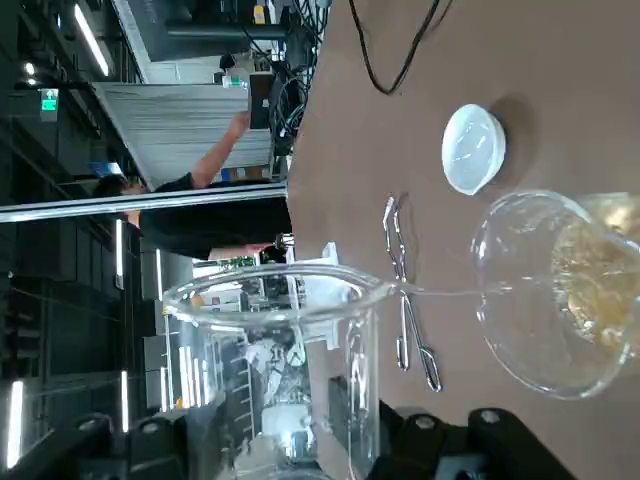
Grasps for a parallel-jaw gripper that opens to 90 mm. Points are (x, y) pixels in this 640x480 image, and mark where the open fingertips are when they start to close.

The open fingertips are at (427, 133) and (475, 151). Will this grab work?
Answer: No

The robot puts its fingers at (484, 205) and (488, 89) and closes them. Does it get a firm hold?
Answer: Yes

